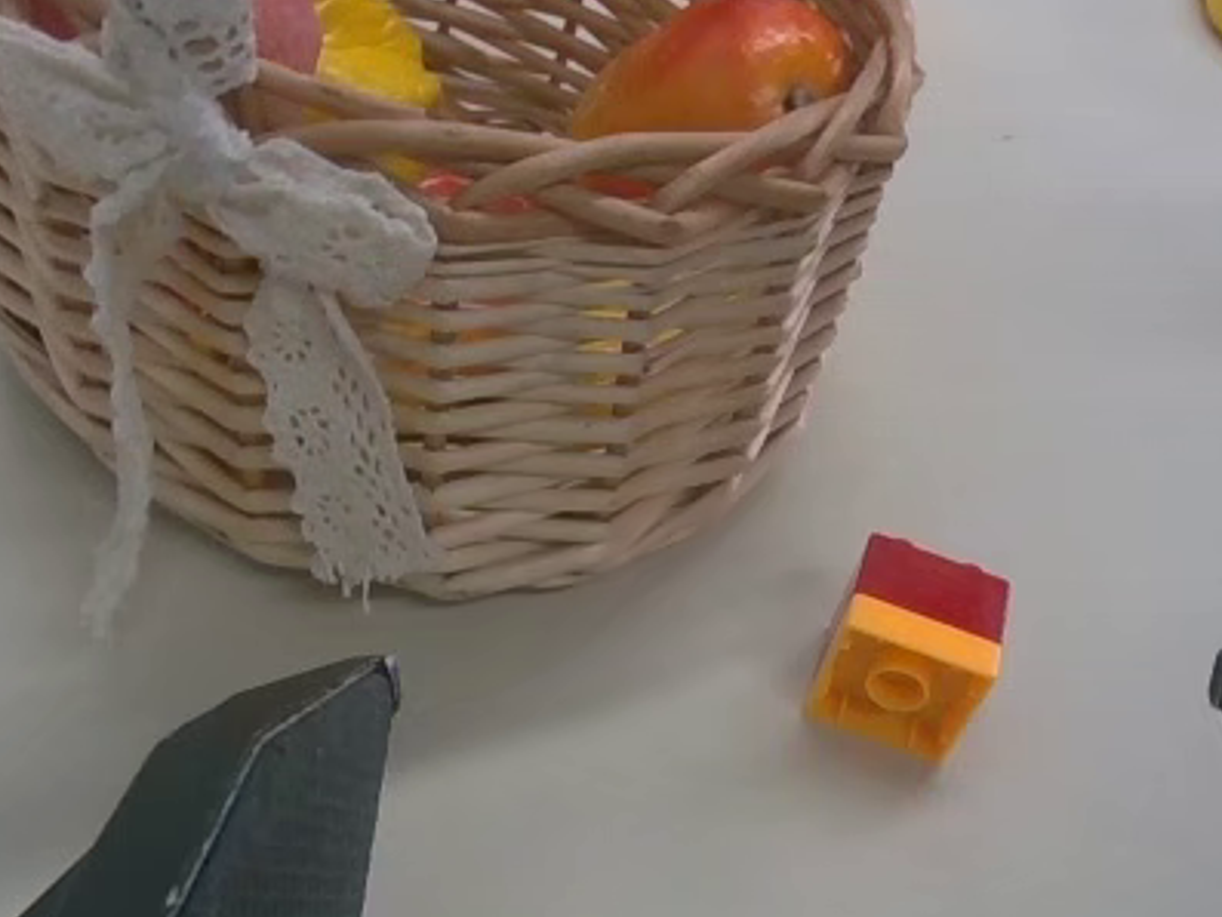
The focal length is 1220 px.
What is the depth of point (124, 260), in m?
0.185
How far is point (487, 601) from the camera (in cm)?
25.1
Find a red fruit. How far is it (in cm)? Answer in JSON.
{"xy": [743, 60], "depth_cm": 25.4}
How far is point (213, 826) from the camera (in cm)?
6.7
